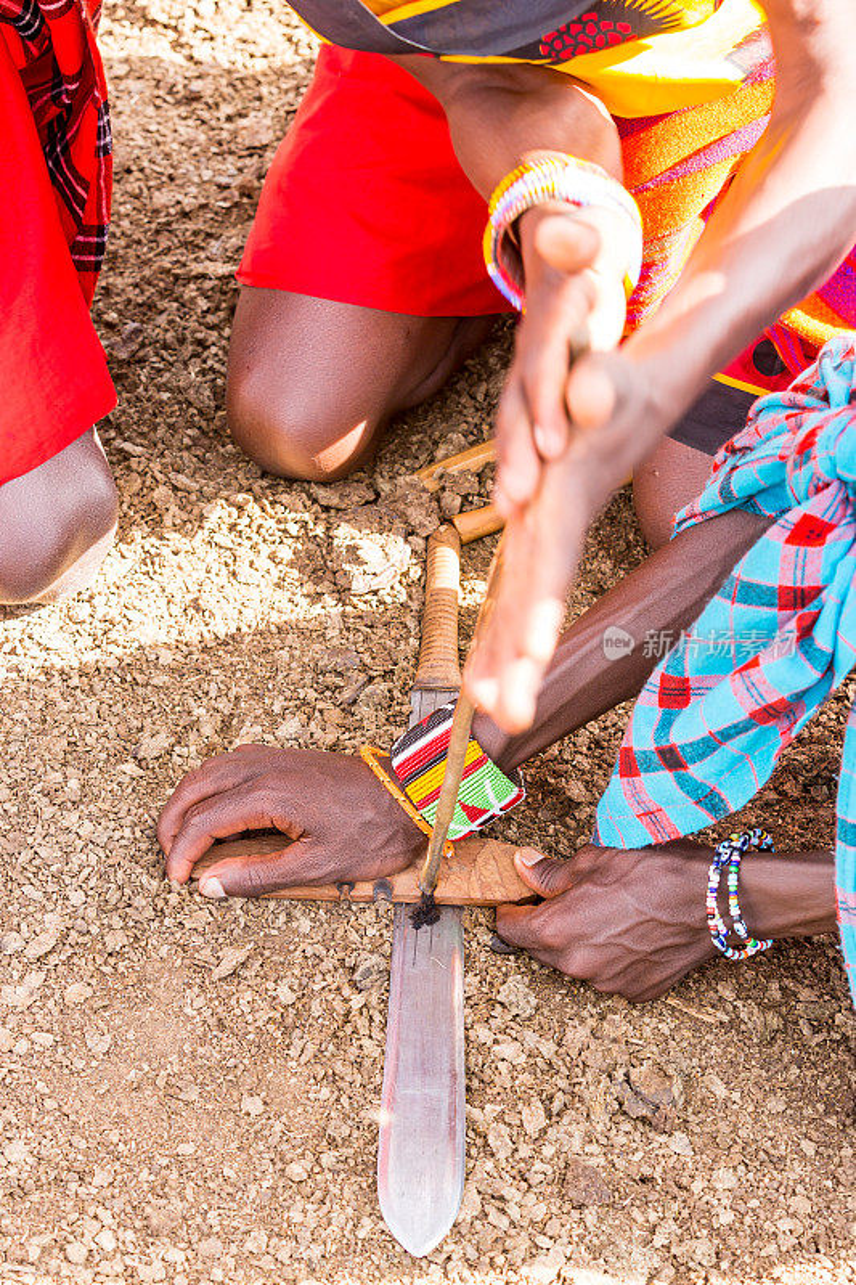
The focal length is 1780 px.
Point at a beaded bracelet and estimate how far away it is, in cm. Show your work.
Position in the image: (543, 190)
Endpoints: (482, 243), (623, 188)
Size in pixels = sqrt((623 - 482)^2 + (243 - 188)^2) = 151 px
Actual size: about 8.0 cm
Distance = focal length * actual size / size in pixels = 1780 * 8.0 / 151 = 94.3 cm
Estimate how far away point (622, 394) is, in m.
0.816
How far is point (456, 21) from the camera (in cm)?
103.2
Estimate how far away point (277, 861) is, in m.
1.103
